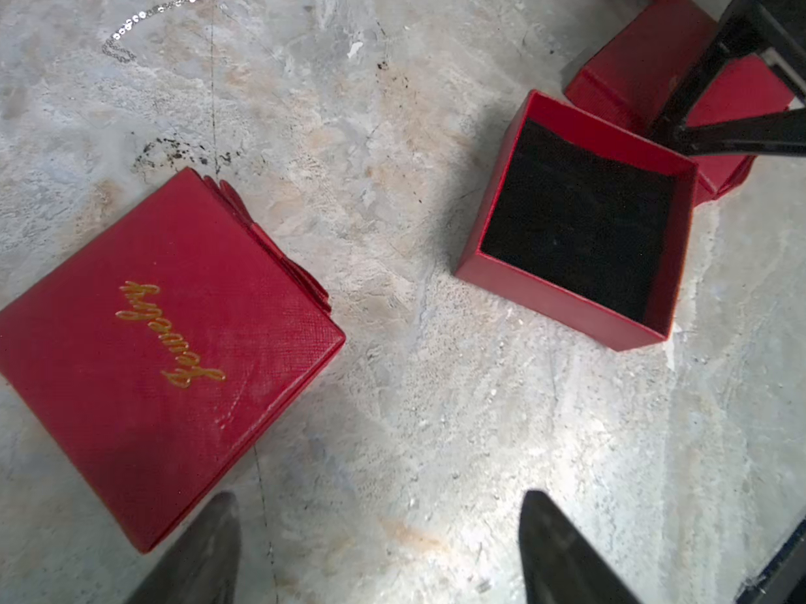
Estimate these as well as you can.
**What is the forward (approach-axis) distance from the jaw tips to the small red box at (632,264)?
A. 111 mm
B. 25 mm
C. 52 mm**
A.

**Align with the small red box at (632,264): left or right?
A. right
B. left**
A.

